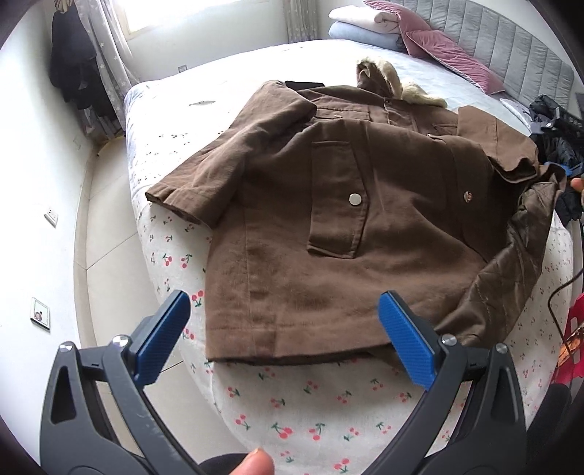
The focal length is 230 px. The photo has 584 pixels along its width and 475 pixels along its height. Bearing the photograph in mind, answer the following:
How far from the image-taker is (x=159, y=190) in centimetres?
27.0

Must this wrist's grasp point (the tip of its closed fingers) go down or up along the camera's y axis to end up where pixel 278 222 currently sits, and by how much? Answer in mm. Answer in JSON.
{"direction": "up", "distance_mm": 44}

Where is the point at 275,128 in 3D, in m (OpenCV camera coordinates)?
(-0.011, -0.138, 0.278)

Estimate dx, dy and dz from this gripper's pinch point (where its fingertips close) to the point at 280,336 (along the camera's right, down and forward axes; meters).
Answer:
(-0.002, 0.045, 0.027)

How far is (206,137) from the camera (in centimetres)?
40.8

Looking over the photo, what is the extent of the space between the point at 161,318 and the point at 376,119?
1.526 feet

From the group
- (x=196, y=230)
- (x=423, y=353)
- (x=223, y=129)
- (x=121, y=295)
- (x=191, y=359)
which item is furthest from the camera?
(x=121, y=295)

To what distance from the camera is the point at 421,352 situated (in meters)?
0.064

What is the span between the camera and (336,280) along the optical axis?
7.78 inches

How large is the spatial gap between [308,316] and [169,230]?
7.66 inches

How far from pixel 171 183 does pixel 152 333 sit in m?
0.259

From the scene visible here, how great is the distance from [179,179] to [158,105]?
51.5 cm

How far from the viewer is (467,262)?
187 millimetres

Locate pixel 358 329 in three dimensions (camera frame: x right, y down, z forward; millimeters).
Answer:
(59, 77, 158)

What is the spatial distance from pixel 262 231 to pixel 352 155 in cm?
14.5

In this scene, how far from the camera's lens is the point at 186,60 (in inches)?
56.26

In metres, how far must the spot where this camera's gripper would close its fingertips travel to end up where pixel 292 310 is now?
0.056

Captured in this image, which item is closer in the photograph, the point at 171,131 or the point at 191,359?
the point at 191,359

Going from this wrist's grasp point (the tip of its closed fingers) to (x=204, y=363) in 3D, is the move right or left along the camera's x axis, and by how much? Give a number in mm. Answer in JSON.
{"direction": "left", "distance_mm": 74}

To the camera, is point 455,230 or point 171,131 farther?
point 171,131

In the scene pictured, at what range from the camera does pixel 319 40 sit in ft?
3.431

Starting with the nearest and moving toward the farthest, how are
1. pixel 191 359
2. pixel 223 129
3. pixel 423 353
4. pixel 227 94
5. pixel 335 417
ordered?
pixel 423 353
pixel 335 417
pixel 191 359
pixel 223 129
pixel 227 94

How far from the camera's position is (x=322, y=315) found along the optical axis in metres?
0.172

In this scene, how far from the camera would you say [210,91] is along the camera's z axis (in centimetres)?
58.2

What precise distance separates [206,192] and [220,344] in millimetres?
151

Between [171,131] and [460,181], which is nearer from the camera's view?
[460,181]

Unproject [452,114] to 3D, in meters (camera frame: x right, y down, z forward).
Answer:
(0.373, -0.260, 0.340)
